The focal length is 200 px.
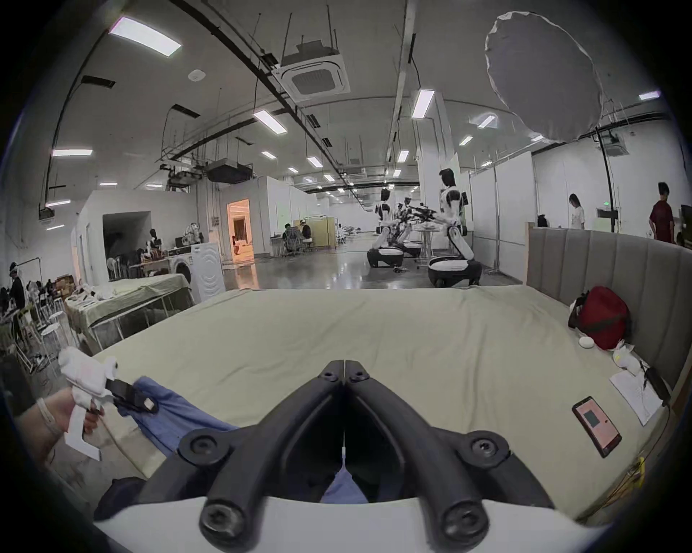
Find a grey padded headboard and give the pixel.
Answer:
(598, 254)

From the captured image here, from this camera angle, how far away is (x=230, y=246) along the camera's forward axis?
7322mm

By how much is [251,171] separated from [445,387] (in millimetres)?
8228

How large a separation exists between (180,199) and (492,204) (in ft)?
30.650

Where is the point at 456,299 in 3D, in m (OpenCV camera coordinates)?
(0.527, 0.110, 0.881)

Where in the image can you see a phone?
[598,427]

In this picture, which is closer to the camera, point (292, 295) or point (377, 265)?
point (292, 295)

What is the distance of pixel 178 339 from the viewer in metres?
0.624

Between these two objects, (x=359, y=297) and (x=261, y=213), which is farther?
(x=261, y=213)

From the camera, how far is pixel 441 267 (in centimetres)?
242.5

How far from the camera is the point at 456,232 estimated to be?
2361mm

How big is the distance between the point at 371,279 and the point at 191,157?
7.606 m

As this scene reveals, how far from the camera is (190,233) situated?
88.88 inches

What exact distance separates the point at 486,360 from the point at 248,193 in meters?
8.266

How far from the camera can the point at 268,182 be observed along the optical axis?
6.653m

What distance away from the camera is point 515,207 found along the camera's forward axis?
7.114 feet

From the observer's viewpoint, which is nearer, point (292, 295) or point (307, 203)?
point (292, 295)

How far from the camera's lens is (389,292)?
108.6cm

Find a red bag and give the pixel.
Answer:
(603, 319)

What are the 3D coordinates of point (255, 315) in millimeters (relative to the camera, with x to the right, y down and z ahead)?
(-417, 178, 877)
